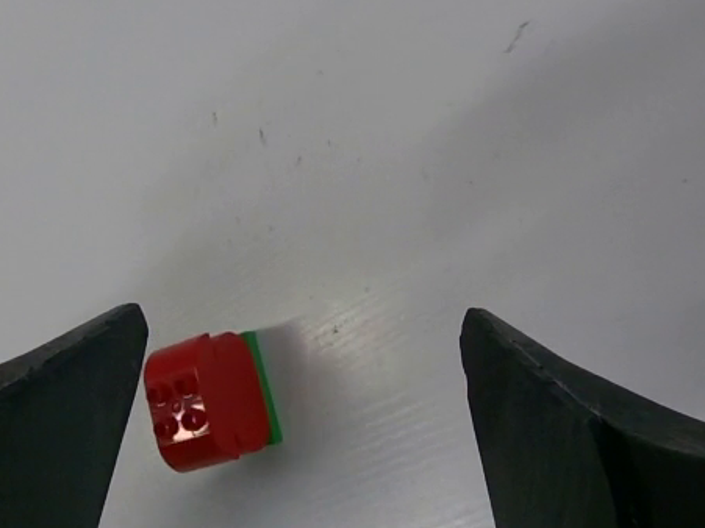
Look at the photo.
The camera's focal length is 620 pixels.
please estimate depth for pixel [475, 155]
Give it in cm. Approximately 31.9 cm.
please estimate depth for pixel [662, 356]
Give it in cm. Approximately 28.5 cm.
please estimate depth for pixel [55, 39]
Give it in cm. Approximately 42.2 cm.
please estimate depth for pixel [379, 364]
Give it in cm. Approximately 32.7 cm.
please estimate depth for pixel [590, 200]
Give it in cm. Approximately 30.0 cm.
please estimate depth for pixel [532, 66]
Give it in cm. Approximately 31.3 cm.
